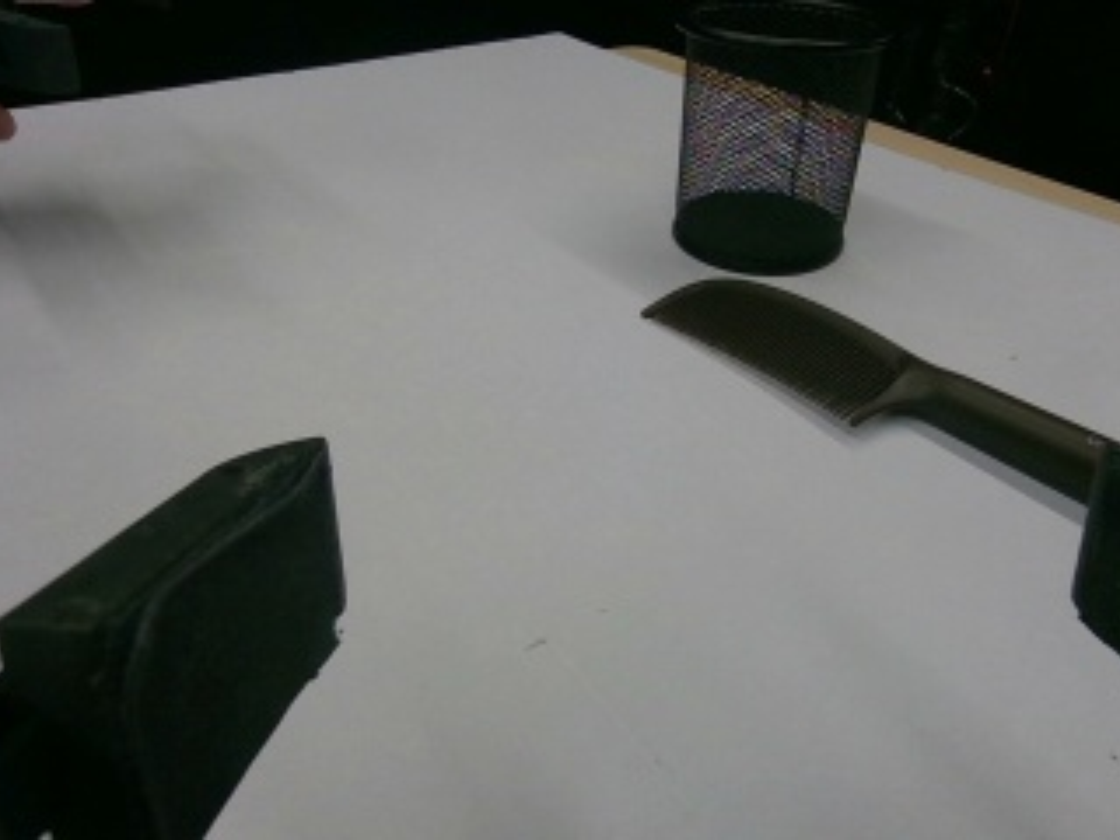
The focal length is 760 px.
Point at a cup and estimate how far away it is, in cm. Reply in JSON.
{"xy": [782, 57], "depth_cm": 28.6}
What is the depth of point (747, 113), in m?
0.305
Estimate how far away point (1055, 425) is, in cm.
23.7
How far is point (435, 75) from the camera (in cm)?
57.5
